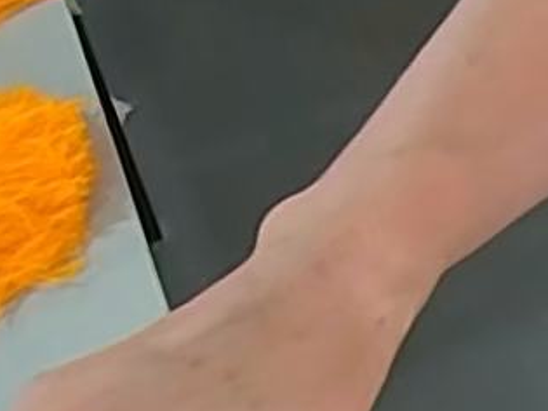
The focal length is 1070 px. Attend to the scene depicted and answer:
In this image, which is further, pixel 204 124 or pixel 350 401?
pixel 204 124

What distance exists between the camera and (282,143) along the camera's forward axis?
1.78m

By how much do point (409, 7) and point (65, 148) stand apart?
1.39m

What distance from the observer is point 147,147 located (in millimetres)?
1714

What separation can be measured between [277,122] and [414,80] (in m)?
1.45

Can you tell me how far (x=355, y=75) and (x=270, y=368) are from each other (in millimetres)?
1553

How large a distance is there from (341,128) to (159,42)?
332 millimetres

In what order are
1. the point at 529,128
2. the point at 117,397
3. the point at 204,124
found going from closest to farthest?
1. the point at 117,397
2. the point at 529,128
3. the point at 204,124

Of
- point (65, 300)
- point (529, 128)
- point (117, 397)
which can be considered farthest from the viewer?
point (65, 300)

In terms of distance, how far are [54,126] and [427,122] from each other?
10.01 inches

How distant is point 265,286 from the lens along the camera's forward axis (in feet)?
0.93

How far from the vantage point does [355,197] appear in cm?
29.8

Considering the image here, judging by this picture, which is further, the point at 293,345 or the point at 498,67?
the point at 498,67

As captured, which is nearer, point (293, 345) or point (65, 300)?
point (293, 345)

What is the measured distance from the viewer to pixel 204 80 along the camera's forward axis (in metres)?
1.73

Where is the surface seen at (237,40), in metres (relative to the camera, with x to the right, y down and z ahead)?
(-0.059, -0.265, 1.731)

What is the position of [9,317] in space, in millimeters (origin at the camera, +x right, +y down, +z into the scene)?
(-111, 46, 478)

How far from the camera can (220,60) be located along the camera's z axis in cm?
173.1

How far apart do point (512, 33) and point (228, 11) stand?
1.42m

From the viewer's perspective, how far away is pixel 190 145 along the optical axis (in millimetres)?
1741

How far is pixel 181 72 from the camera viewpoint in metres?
1.72

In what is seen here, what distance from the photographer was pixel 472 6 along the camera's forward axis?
344 millimetres

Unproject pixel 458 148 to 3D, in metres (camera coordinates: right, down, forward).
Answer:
(0.052, -0.016, 0.302)
